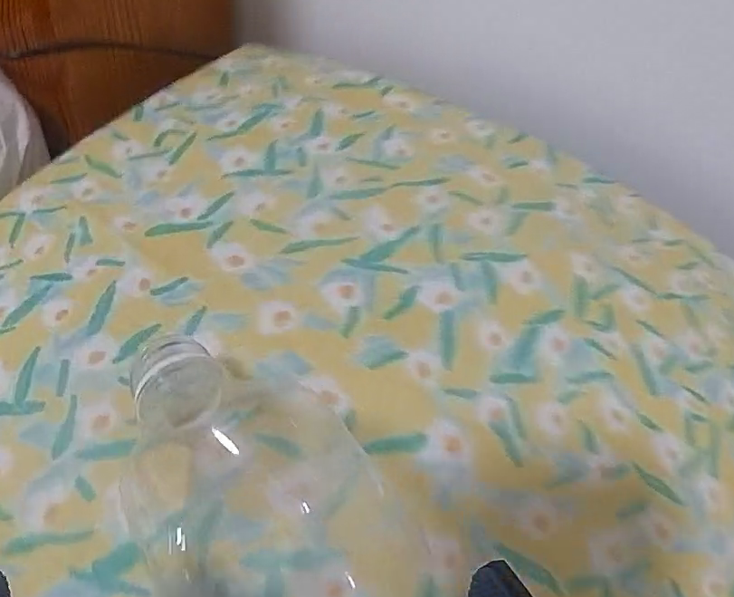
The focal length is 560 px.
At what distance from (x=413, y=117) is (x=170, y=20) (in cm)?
17.2

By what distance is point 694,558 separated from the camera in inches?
6.88

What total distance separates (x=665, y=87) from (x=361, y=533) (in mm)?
305

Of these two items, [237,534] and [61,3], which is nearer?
[237,534]

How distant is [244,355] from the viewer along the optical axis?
0.20 meters

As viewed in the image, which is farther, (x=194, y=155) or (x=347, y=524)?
(x=194, y=155)

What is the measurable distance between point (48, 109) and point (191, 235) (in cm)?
15.5

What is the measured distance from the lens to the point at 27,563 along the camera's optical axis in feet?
0.45

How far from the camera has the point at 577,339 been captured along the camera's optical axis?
23.2cm

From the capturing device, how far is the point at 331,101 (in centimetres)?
32.0

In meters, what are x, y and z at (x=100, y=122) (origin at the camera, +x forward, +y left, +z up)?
(0.312, 0.158, 0.118)

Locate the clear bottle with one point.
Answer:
(241,504)

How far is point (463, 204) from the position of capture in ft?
0.90

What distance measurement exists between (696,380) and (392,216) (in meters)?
0.16

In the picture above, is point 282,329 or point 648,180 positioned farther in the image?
point 648,180

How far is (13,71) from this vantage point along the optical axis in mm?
271

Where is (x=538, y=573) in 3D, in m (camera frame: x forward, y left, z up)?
(0.164, -0.061, -0.086)

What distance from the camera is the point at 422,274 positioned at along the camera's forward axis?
0.24 metres
